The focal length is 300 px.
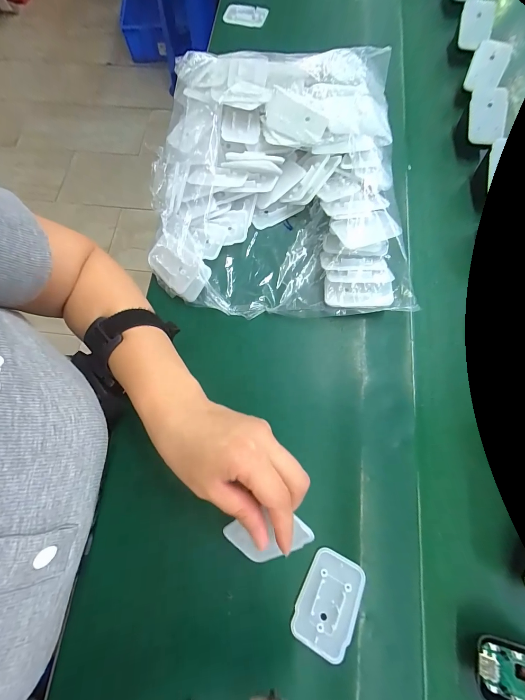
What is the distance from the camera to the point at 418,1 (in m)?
0.496

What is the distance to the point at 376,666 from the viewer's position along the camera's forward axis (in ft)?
0.771

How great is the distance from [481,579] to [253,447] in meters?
0.245

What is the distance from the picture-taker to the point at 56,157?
1.146m

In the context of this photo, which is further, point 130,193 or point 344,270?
point 130,193

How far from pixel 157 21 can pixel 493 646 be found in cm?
183.9

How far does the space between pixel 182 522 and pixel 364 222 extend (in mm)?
348

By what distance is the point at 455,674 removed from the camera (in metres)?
0.235

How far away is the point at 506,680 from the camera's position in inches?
8.49

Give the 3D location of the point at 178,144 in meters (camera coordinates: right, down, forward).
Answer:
(-0.101, -0.244, 0.352)

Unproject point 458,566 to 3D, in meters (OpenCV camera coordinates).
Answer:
(0.171, 0.189, 0.258)

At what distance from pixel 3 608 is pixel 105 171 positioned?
1521 mm

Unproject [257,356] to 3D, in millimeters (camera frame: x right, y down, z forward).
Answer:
(-6, 7, 324)

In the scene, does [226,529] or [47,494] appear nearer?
[47,494]

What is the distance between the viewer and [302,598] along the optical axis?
249mm

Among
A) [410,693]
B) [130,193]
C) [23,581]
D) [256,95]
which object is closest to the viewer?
[23,581]

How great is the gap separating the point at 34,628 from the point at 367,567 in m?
0.236

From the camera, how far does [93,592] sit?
0.247 metres

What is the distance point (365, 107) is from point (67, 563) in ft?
1.568

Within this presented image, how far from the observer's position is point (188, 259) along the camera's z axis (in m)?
0.325

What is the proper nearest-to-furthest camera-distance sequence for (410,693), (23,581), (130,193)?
(23,581)
(410,693)
(130,193)

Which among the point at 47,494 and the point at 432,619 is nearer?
the point at 47,494

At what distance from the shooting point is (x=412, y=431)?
28.4 centimetres
